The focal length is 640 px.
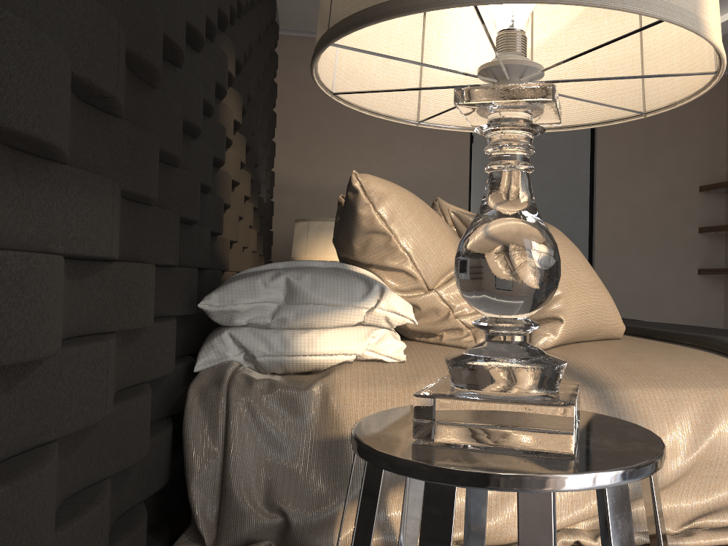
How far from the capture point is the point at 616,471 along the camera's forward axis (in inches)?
23.0

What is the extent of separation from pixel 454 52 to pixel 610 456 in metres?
0.63

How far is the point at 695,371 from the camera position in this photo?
4.72 ft

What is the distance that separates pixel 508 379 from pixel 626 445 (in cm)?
15

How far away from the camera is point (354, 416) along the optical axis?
1241 millimetres

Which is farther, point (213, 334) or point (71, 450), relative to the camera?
point (213, 334)

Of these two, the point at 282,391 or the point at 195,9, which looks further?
the point at 195,9

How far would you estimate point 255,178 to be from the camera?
313 cm

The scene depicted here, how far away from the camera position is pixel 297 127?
15.1 ft

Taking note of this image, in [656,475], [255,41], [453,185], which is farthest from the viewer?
[453,185]

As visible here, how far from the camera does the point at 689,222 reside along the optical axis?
4.79 meters

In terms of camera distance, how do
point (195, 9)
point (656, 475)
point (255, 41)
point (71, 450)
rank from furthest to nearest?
point (255, 41)
point (195, 9)
point (71, 450)
point (656, 475)

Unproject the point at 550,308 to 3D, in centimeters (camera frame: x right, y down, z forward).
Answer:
(48, 9, 161)

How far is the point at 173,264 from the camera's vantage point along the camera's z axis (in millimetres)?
1218

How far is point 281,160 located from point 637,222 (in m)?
2.72

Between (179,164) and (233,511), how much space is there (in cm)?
66

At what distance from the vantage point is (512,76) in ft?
2.36

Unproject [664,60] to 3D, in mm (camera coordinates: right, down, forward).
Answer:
(390, -278, 797)

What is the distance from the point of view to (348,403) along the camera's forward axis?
4.12ft

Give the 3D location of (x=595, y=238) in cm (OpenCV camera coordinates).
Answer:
(177, -27, 474)

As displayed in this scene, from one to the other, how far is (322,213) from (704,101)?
3.13 metres

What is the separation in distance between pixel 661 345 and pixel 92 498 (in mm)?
1484

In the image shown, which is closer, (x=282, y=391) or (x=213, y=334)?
(x=282, y=391)
